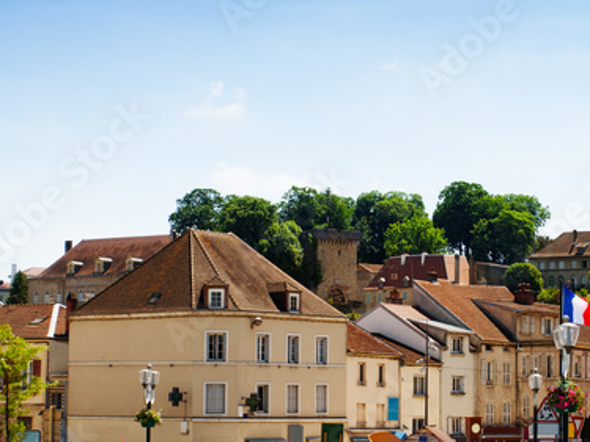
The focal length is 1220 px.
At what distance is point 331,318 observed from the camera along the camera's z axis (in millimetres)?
67583

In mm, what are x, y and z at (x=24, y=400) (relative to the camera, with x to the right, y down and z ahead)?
(-15439, 10328, 71257)

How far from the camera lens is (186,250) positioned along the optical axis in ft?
223

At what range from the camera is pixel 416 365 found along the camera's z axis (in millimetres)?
72175

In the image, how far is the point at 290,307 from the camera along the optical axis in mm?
66799

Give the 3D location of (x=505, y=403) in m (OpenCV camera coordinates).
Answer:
(13.71, 11.90, 78.16)

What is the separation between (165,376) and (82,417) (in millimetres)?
5989

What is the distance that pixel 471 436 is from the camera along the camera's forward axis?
74.6 meters

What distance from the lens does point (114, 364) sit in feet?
218

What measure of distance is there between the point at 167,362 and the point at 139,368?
175cm

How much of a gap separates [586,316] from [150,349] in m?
34.8

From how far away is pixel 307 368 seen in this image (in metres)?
65.9

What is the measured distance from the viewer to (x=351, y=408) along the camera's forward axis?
6815cm

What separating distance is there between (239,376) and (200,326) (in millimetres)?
3327

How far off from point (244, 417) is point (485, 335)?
69.1 ft

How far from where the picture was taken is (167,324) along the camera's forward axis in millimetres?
64681

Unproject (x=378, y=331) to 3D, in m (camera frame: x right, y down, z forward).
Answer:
(5.31, 7.01, 77.04)

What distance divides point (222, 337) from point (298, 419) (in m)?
6.12
